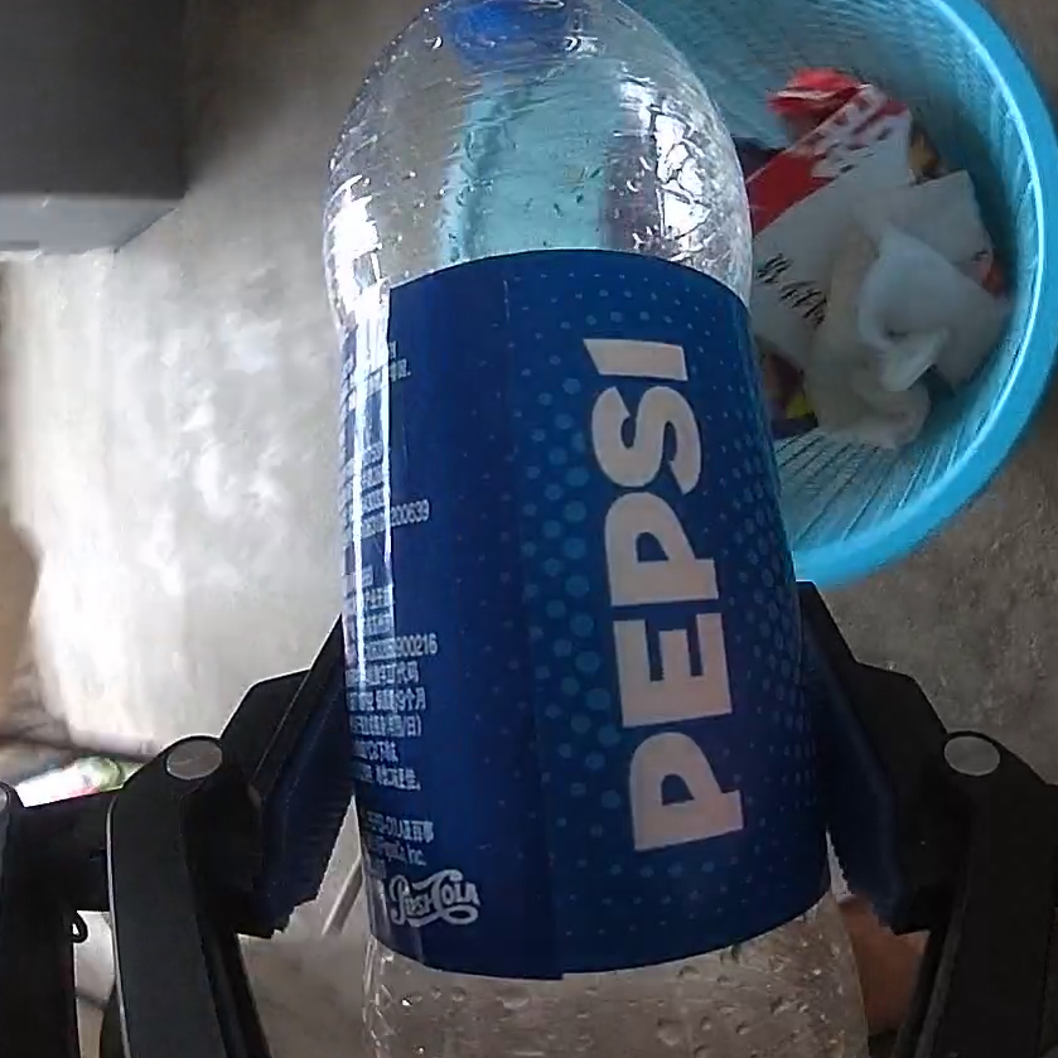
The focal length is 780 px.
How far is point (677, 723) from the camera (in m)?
0.077
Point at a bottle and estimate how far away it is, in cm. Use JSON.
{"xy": [616, 1014], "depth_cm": 6.6}
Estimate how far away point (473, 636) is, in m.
0.080
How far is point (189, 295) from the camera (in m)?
0.940
